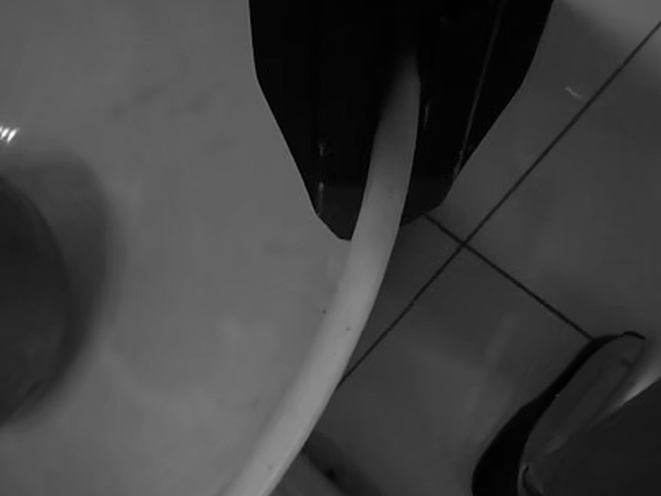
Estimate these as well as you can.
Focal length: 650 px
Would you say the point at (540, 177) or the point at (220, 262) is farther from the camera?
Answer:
The point at (540, 177)
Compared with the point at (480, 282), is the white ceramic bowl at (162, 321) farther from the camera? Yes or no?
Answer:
No
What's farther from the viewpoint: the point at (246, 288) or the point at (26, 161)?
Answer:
The point at (26, 161)
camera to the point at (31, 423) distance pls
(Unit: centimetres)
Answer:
Roughly 14.0 cm
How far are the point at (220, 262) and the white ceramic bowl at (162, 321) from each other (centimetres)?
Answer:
Roughly 1.9 cm
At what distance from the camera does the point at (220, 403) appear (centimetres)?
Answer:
Roughly 12.1 cm
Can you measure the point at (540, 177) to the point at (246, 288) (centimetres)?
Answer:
Roughly 64.4 cm
